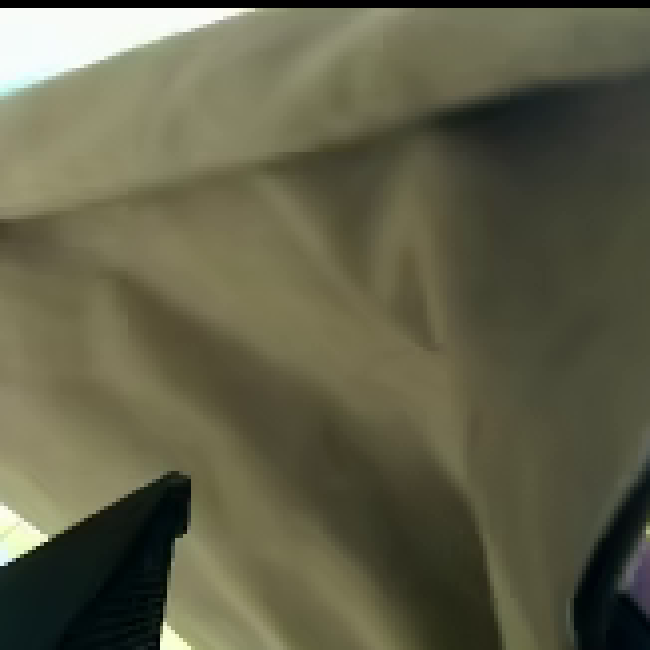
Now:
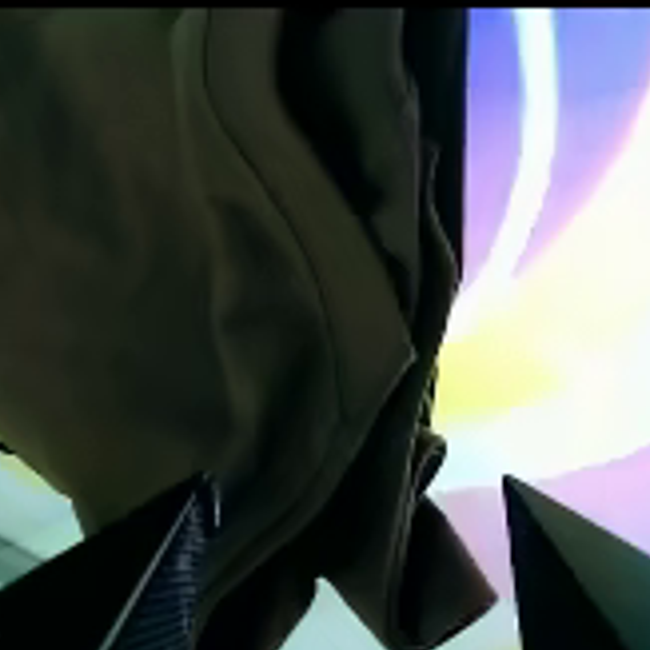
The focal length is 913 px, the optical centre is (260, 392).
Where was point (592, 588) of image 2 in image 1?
on the gripper
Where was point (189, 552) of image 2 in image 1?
on the gripper
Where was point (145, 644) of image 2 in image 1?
on the gripper
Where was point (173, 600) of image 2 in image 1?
on the gripper
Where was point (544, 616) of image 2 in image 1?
on the gripper
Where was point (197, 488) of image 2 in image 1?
on the gripper
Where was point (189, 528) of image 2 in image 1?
on the gripper
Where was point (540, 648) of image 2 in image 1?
on the gripper
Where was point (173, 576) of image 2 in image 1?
on the gripper
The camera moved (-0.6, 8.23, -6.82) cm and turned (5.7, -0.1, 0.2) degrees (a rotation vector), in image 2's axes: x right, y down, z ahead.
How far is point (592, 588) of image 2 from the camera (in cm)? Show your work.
In image 1: it moves with the camera, so can't triangulate
Depth ≈ 12.3 cm
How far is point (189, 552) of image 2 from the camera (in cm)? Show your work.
In image 1: it moves with the camera, so can't triangulate
Depth ≈ 15.5 cm
